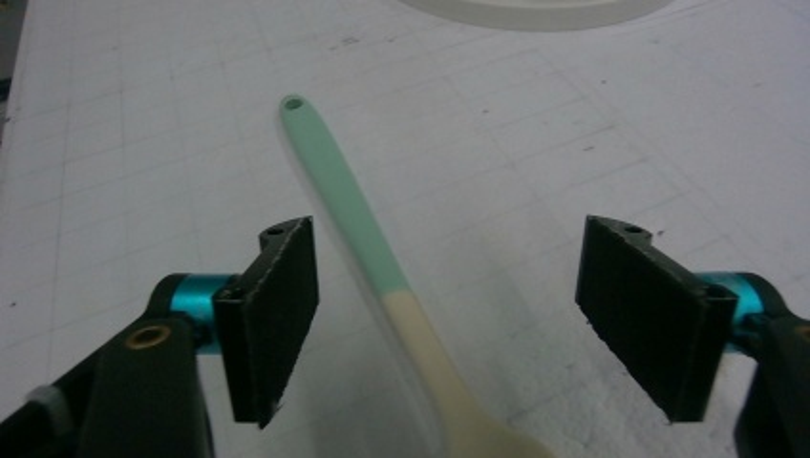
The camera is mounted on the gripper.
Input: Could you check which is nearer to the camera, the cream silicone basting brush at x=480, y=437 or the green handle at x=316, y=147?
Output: Should be the cream silicone basting brush.
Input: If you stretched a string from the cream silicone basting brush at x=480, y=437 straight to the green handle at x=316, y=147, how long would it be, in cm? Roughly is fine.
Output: The distance is about 12 cm.
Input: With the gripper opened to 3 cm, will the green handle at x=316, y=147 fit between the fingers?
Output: Yes
